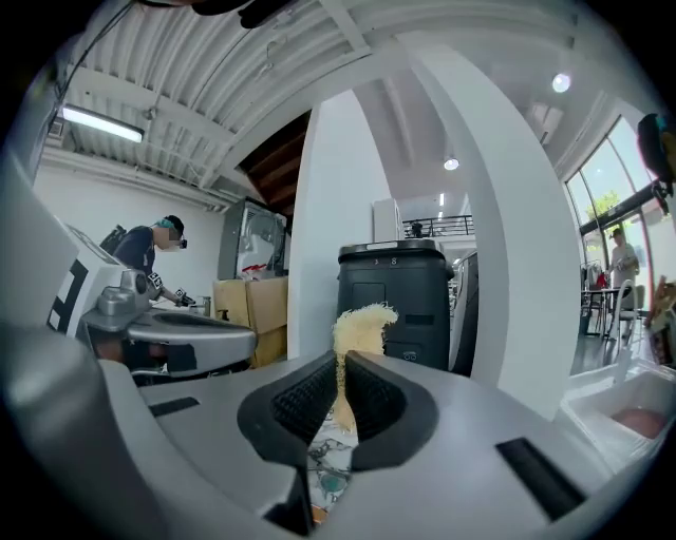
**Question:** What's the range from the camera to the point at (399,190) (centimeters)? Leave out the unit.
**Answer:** 452

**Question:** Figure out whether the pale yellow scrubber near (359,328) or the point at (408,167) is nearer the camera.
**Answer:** pale yellow scrubber near (359,328)

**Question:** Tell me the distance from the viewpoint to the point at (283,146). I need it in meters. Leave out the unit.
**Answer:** 1.55

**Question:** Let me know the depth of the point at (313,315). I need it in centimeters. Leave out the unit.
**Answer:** 90

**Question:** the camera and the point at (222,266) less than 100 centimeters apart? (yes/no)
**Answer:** No.

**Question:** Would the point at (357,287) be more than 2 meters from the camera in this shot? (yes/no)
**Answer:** No.

